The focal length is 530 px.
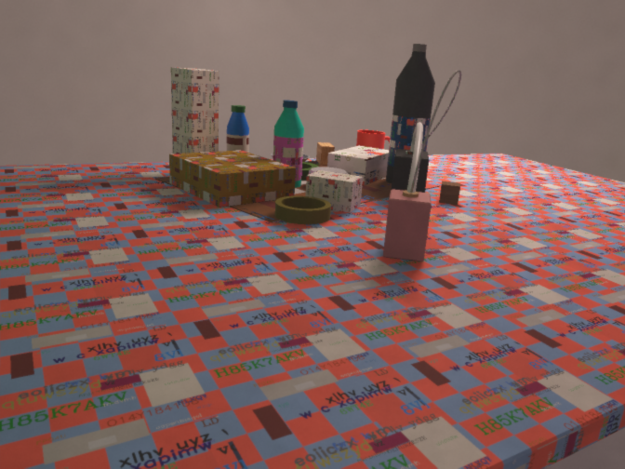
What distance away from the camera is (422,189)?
104.5 centimetres

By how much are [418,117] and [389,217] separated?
513 mm

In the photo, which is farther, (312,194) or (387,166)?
(387,166)

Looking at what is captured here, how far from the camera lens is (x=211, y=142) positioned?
1.122 meters

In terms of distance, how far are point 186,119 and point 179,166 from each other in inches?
4.58

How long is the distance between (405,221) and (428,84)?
21.18 inches

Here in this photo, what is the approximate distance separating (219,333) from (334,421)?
0.166 m

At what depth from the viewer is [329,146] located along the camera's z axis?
136.9 cm

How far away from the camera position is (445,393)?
43.9 centimetres

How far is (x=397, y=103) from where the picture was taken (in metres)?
1.169

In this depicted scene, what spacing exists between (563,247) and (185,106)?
29.99 inches

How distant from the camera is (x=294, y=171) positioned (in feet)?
3.326

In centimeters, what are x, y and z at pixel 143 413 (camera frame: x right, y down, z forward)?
(-12.5, 13.3, 39.9)

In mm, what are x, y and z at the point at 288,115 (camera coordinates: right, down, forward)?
(-48, -241, 1071)

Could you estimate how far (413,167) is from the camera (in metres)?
0.775

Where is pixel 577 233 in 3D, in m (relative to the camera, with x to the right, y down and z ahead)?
(0.482, -0.003, 0.928)

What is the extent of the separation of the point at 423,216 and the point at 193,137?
570 mm

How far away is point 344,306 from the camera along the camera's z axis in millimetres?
588

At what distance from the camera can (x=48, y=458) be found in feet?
1.157
